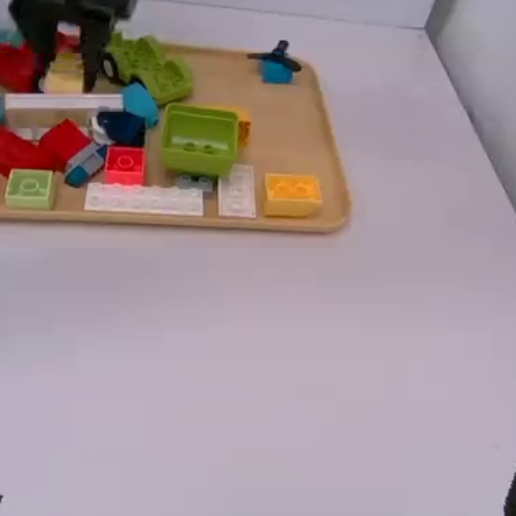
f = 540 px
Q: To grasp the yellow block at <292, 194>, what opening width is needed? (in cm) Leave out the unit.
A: 4.9
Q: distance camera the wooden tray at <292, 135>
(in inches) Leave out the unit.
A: 21.4
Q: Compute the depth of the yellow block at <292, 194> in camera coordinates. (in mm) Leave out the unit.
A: 463
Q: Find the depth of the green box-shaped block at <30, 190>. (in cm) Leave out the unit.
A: 41.7
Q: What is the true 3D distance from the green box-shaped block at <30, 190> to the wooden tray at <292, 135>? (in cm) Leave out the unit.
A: 26.2
